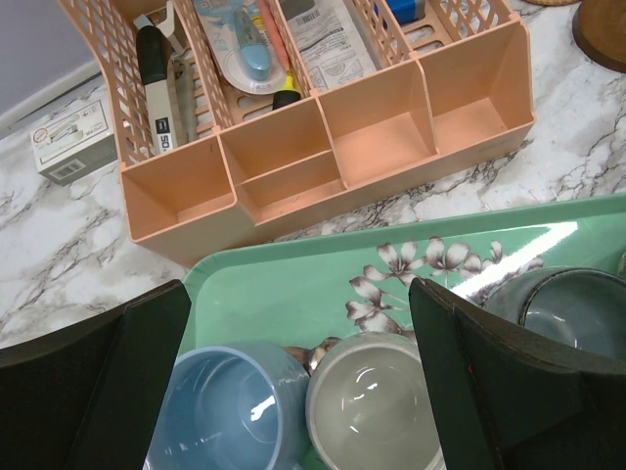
the spot at pixel (243,377) depth from viewpoint - 31.3 centimeters
the spot at pixel (242,362) distance to camera - 31.3 centimeters
more remote of the spot at pixel (281,429) and the spot at pixel (175,355) - The spot at pixel (281,429)
depth to the spot at pixel (480,169) - 34.3 centimeters
camera-to-spot at pixel (102,448) distance - 9.0 centimeters
sensor-to-spot at pixel (244,29) distance - 39.0 centimeters
